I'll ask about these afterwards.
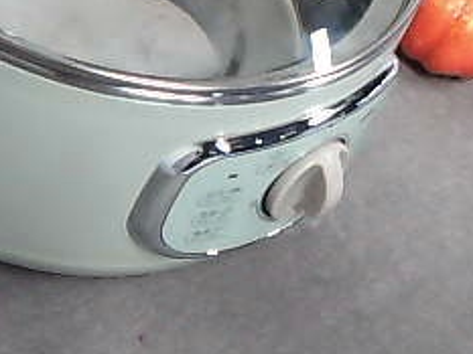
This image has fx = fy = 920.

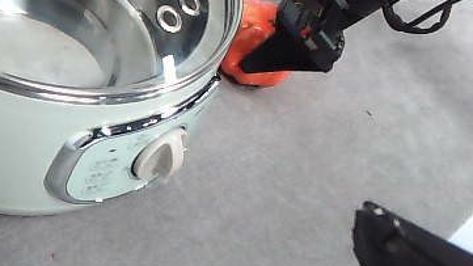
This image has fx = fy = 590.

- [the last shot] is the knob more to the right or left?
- left
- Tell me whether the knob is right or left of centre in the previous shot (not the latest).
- right
